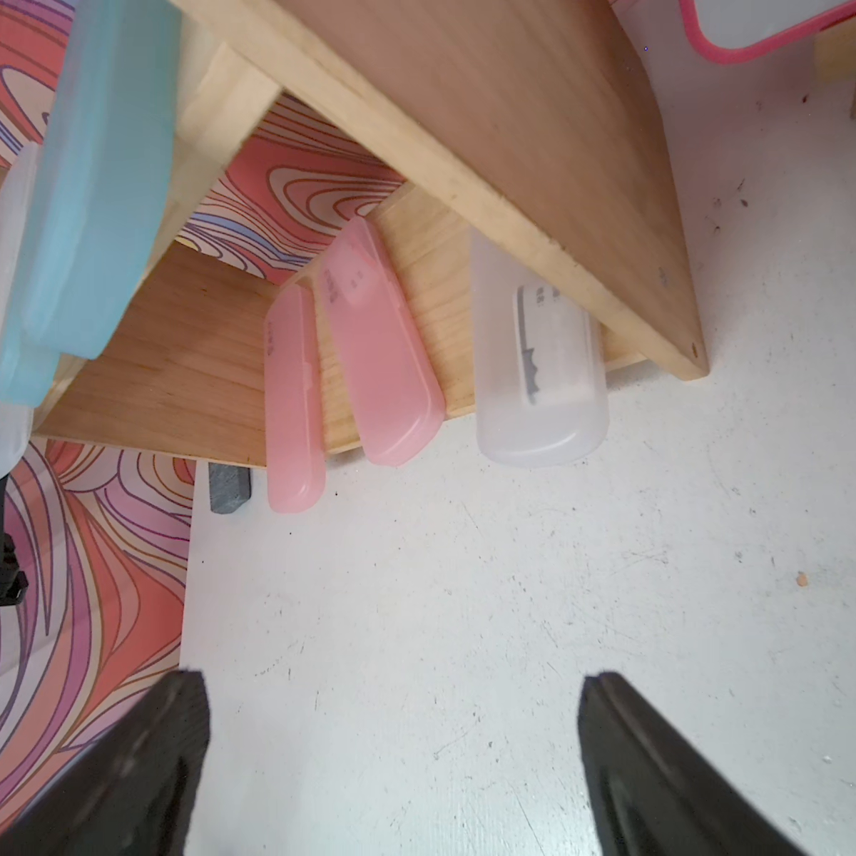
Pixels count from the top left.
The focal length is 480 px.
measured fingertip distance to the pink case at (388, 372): 283 millimetres
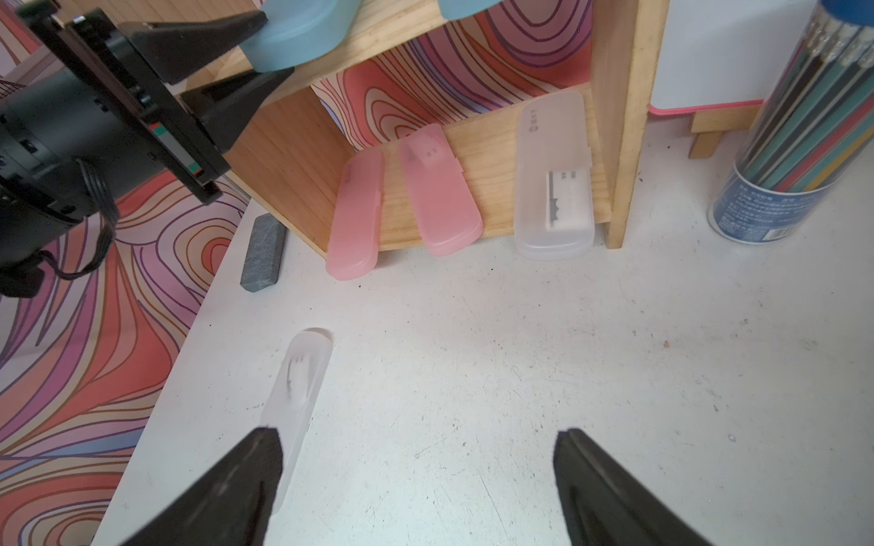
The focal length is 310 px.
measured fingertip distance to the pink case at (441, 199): 326 millimetres
